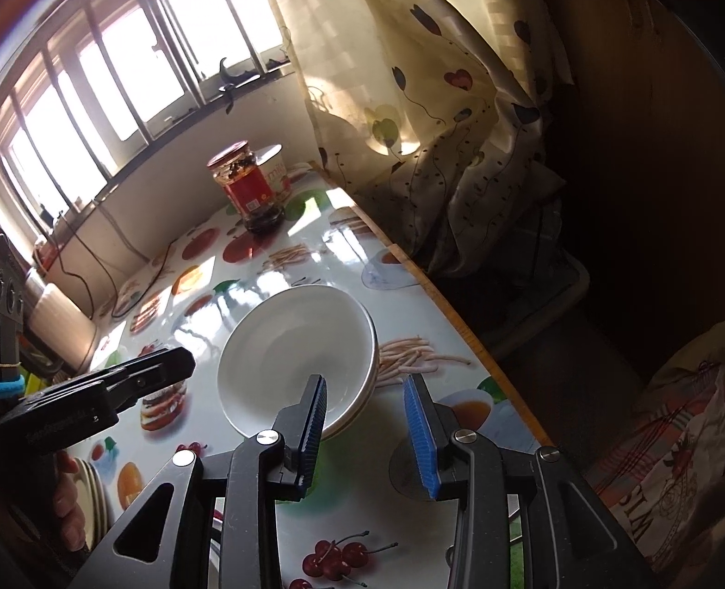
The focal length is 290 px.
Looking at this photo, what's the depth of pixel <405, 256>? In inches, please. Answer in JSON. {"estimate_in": 11.0}
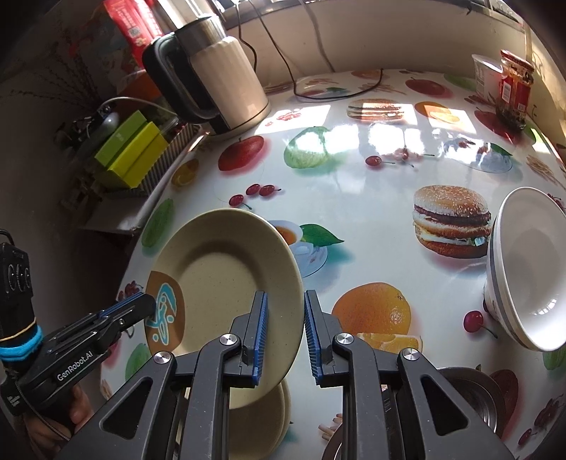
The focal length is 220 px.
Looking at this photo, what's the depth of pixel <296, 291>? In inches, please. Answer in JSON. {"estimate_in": 4.7}
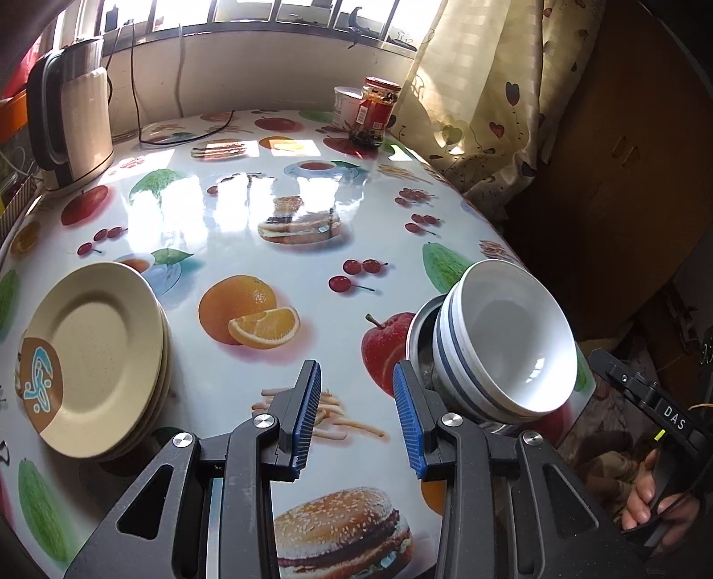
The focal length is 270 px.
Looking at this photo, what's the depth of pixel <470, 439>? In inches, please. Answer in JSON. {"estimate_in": 2.6}
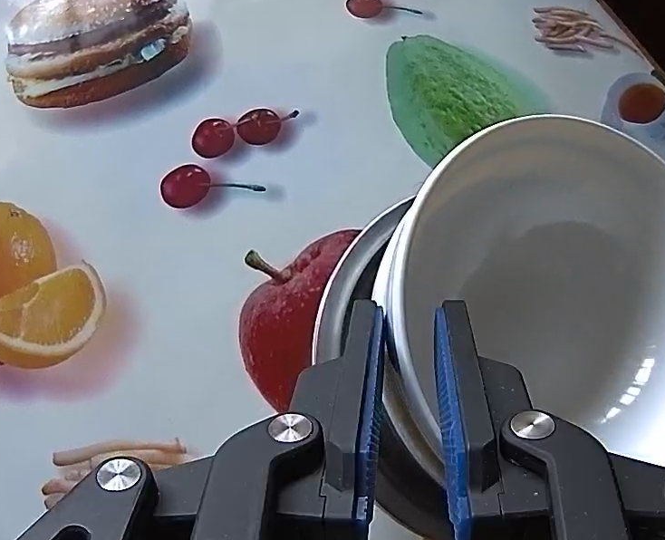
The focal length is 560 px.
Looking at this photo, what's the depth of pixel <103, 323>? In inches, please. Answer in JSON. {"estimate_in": 7.6}
